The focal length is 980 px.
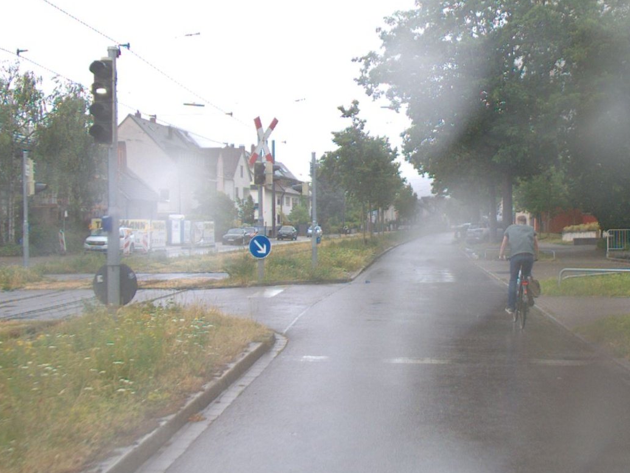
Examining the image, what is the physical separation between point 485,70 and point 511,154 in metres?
3.57

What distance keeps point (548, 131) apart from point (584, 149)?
476cm

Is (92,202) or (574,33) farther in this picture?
(92,202)

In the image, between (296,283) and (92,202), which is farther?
(92,202)

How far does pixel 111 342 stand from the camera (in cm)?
909

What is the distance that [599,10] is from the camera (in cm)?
3948

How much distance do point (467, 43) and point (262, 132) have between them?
1624 cm

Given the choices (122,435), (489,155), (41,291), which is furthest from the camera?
(489,155)

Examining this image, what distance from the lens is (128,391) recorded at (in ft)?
27.2

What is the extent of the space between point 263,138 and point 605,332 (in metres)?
14.4

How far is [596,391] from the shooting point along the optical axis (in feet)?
30.5

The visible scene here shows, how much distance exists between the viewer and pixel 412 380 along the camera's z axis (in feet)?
33.0

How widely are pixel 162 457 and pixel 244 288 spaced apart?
1807 cm

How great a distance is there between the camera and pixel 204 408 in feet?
27.3

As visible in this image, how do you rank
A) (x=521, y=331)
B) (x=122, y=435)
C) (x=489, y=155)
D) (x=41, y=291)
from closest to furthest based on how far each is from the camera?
(x=122, y=435)
(x=521, y=331)
(x=41, y=291)
(x=489, y=155)

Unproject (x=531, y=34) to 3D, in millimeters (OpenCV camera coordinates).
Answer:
(8800, -7885, 39419)

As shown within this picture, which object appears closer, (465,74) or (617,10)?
(617,10)

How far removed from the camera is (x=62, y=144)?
52848 mm

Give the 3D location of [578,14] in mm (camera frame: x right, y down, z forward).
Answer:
(11866, -9554, 43254)

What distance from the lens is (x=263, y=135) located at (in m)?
26.3

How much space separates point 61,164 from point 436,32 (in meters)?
21.3

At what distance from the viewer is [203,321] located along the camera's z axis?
42.4 ft

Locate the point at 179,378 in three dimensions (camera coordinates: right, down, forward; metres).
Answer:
(-1.20, 1.22, 9.05)
